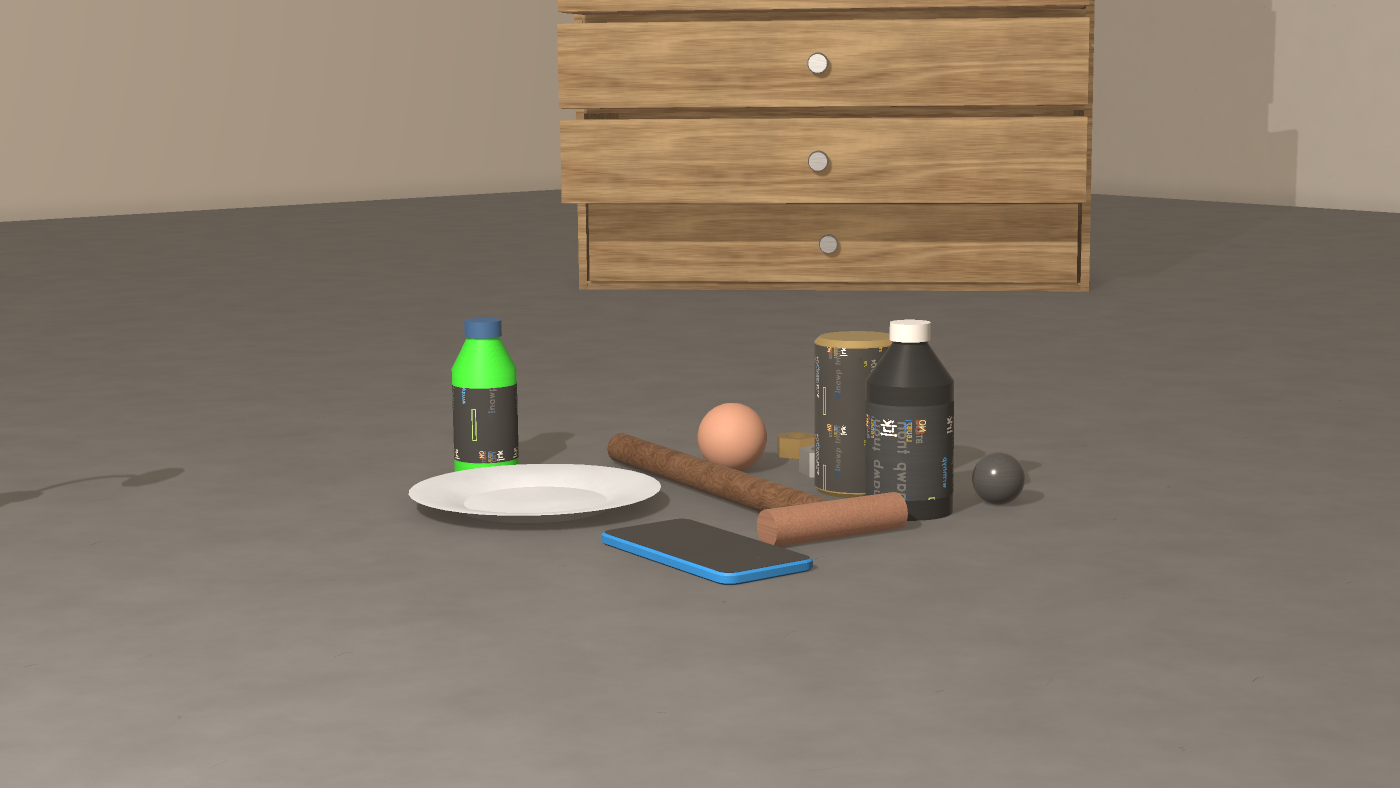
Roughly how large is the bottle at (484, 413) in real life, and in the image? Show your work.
True size ≈ 11.9 cm
Opposite edges: (482, 318), (486, 466)
Size in pixels = sqrt((486 - 482)^2 + (466 - 318)^2) = 148 px
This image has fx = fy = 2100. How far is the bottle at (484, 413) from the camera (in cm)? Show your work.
Depth = focal length * true size / size in pixels = 2100 * 11.9 / 148 = 168.9 cm
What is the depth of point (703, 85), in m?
2.774
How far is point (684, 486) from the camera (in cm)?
167.0
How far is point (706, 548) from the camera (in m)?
1.426
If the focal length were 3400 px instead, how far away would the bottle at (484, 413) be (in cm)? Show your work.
Depth = focal length * true size / size in pixels = 3400 * 11.9 / 148 = 273.4 cm
